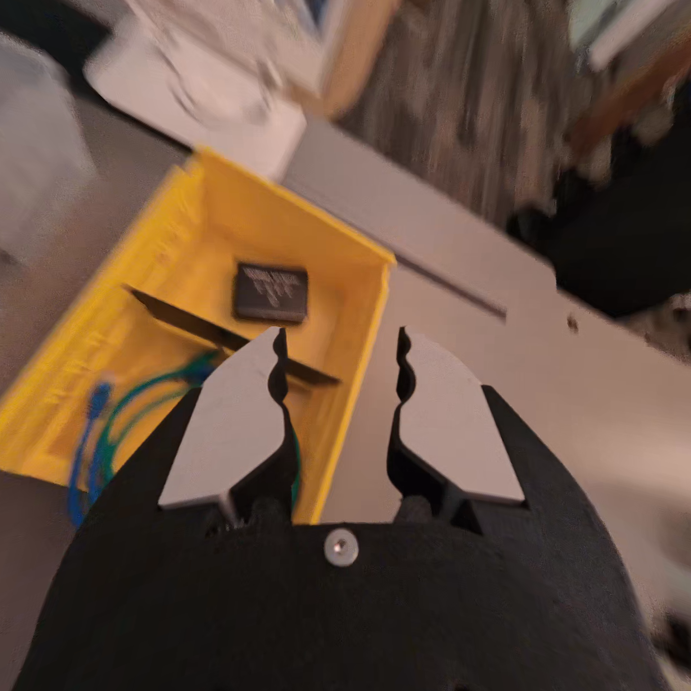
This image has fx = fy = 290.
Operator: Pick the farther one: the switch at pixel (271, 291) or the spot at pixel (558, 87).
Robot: Probably the spot at pixel (558, 87).
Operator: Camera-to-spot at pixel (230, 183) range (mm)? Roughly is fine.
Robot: Roughly 284 mm.
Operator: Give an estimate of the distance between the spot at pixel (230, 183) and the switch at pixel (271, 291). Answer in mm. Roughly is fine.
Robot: It comes to 112 mm.
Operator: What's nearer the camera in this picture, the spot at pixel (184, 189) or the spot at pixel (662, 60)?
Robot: Closer: the spot at pixel (184, 189)
